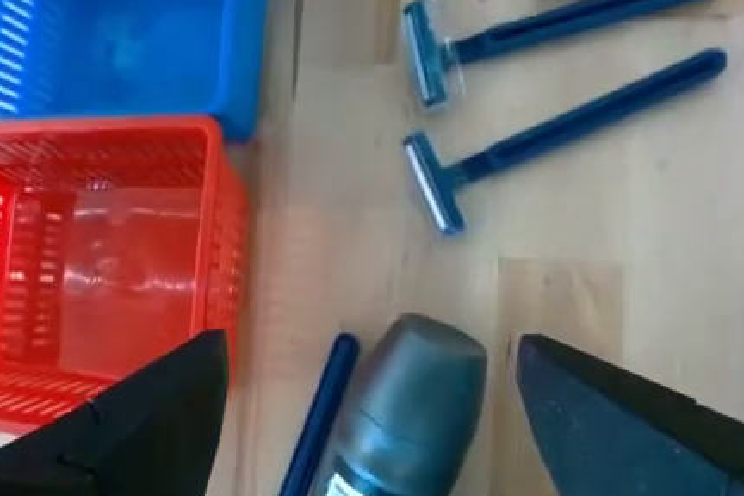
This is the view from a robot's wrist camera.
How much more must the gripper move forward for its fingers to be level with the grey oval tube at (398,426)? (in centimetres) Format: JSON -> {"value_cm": 5.0}
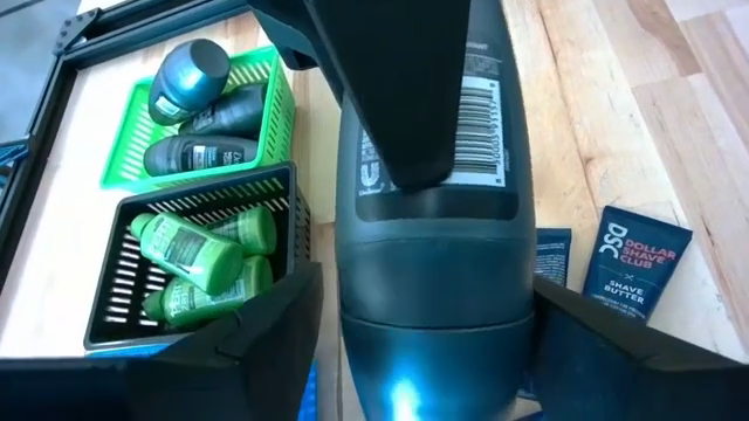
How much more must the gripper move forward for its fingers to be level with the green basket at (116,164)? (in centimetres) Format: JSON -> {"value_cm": 21.1}
